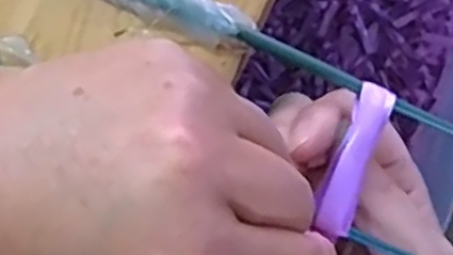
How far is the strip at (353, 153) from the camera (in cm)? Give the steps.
Endpoints: (379, 86), (325, 237)
Actual size ≈ 5.5 cm
Size in pixels = √((379 - 325)² + (237 - 86)²) = 160 px
Focal length ≈ 720 px
Depth = focal length · actual size / size in pixels = 720 · 5.5 / 160 = 24.8 cm
